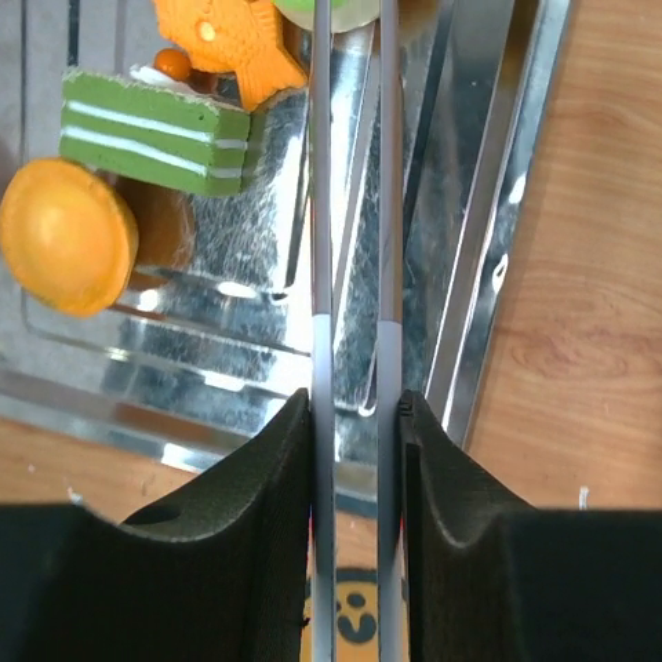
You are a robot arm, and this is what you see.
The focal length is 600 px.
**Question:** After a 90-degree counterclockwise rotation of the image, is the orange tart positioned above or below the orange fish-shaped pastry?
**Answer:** below

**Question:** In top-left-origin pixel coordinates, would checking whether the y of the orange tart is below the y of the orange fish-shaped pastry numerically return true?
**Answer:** no

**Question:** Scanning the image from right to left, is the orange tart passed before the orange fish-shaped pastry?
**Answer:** no

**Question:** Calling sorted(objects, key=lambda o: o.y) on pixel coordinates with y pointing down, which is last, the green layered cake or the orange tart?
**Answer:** the orange tart

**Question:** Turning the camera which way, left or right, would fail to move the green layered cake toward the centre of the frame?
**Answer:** right

